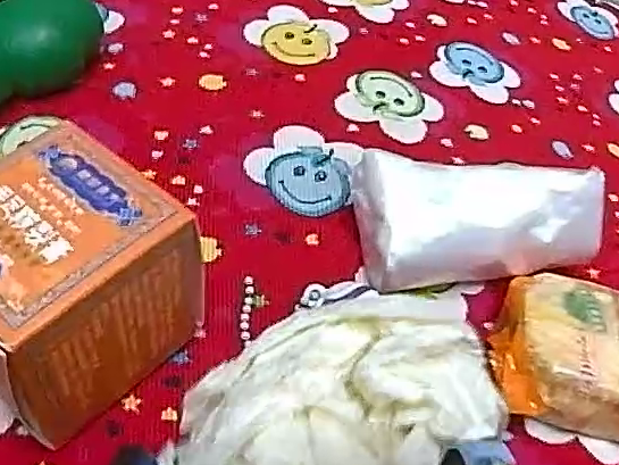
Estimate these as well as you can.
Carrying the orange box at 64,274 to the white plastic bag at 473,215 means a horizontal move to the right in the frame.
Pushing the orange box at 64,274 to the white plastic bag at 473,215 moves it, in depth from the camera, farther
